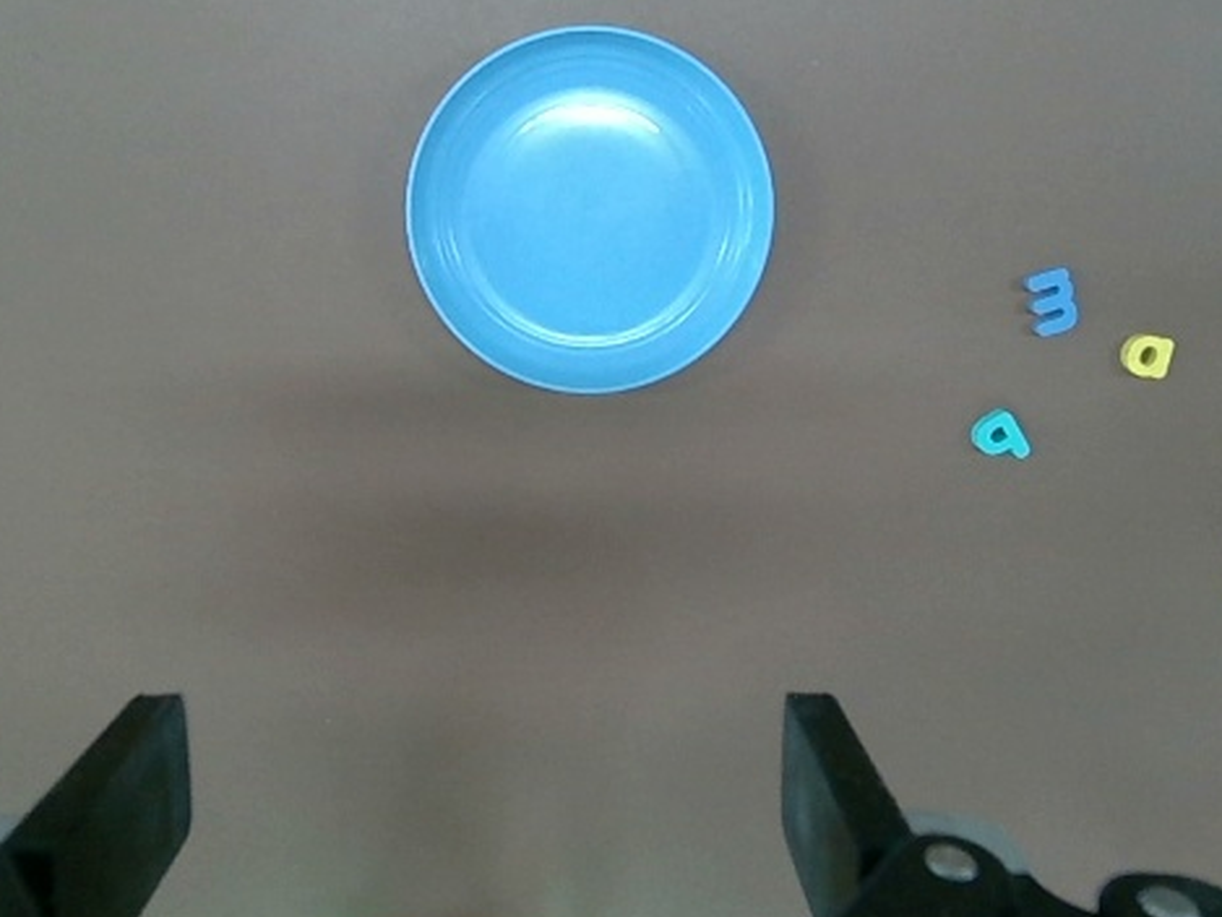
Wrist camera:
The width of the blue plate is 20 centimeters.
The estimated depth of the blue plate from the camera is 56 centimeters.
